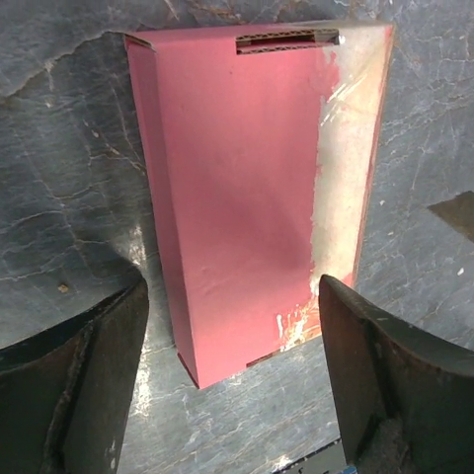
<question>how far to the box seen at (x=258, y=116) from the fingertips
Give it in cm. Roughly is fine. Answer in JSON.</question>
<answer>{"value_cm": 7}</answer>
